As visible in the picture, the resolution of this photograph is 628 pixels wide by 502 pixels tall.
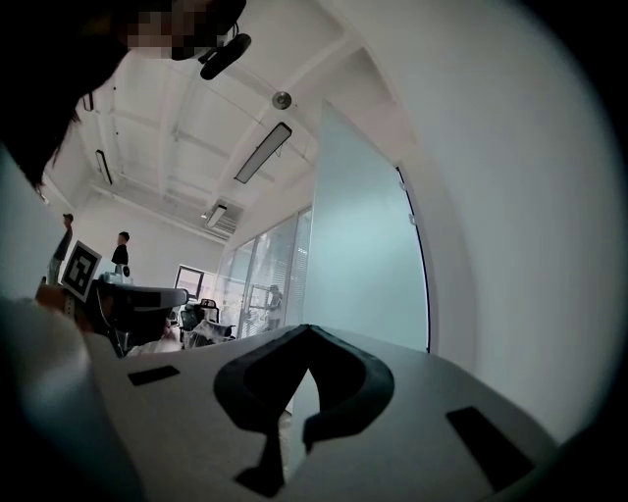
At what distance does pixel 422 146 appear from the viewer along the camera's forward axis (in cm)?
102.9

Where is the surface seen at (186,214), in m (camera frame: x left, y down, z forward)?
(3.860, -1.125, 3.681)

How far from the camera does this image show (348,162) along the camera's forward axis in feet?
1.875

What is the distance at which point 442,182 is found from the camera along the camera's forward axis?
2.801ft

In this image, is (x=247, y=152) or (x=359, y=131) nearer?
(x=359, y=131)

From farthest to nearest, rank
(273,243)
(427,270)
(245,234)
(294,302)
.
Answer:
(245,234), (273,243), (294,302), (427,270)

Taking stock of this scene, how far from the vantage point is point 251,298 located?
2.217 metres

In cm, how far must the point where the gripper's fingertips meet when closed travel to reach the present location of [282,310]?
169.8

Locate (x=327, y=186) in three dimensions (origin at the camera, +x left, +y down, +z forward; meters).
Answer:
(-0.043, -0.192, 0.421)

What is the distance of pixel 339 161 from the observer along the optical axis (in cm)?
51.7

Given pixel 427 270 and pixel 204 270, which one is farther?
pixel 204 270

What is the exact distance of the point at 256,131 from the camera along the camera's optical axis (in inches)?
80.63

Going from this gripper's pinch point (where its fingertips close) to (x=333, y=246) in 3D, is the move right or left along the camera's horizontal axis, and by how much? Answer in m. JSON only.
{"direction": "right", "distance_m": 0.058}

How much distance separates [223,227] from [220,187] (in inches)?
51.38

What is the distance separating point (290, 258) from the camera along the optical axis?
184.8 centimetres

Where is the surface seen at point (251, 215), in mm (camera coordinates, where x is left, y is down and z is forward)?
(1549, -904, 3549)

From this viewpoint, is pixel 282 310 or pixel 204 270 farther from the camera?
pixel 204 270

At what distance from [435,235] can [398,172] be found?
0.723 meters

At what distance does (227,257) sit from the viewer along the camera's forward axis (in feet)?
12.874

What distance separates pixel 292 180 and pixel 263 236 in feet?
3.813

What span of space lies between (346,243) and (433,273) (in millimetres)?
781

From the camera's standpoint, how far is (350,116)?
1.791m

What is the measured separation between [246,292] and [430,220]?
267.5 centimetres

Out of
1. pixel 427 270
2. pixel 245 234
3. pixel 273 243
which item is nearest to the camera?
pixel 427 270

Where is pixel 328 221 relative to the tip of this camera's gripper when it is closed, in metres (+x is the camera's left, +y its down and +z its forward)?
(-0.047, -0.131, 0.274)

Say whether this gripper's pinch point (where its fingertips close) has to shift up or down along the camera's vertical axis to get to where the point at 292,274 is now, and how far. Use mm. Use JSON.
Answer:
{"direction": "down", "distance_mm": 221}

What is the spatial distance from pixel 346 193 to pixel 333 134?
348mm
